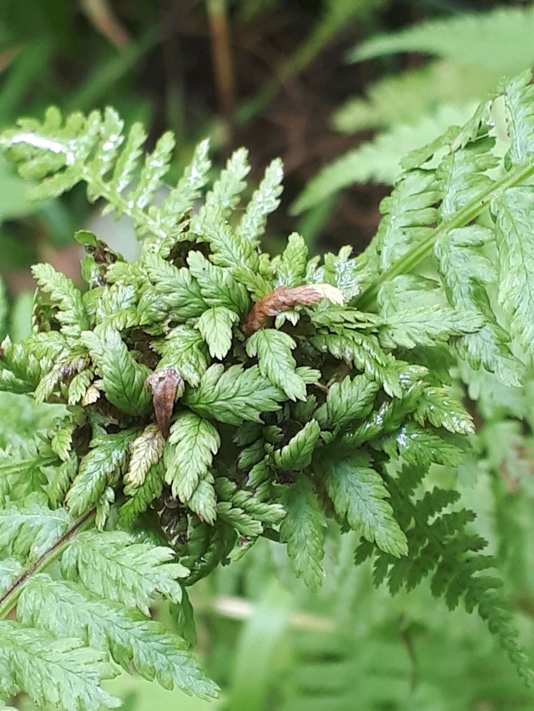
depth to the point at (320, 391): 16.9cm.
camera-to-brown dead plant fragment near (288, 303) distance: 16.4cm.
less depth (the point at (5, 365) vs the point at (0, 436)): The point at (5, 365).
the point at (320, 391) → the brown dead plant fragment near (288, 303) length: 1.5cm.
